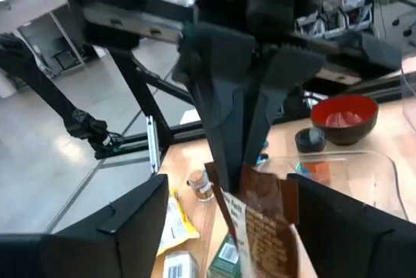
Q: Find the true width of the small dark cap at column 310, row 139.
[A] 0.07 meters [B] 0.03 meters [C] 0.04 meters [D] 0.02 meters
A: C
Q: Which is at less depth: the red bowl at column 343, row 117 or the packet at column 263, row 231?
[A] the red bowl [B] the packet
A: B
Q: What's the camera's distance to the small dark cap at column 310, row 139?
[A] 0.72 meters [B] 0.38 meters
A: B
